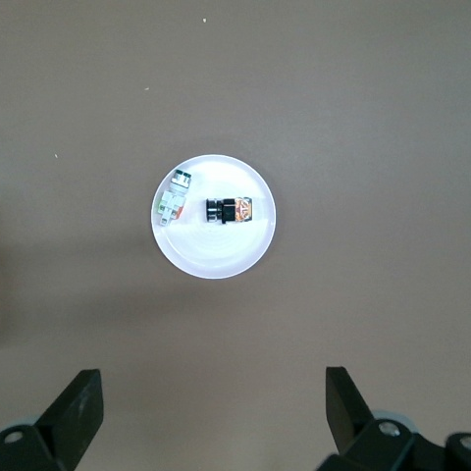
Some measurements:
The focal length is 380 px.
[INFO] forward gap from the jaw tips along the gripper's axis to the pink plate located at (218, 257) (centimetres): 42.3
